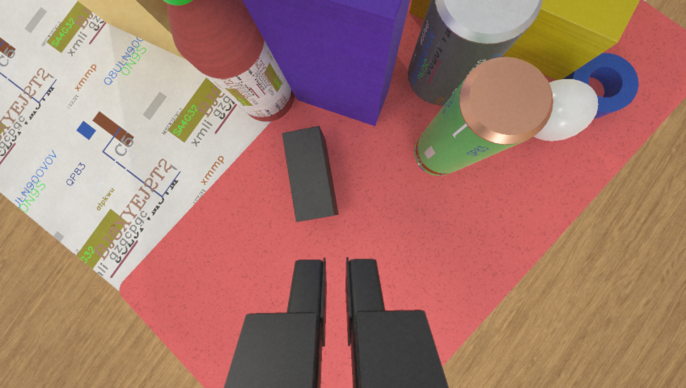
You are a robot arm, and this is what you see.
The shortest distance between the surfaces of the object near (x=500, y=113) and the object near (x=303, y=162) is 93 millimeters.
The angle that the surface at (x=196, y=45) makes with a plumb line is 32°.
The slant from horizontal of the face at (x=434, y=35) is 90°.
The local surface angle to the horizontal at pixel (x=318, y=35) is 90°.
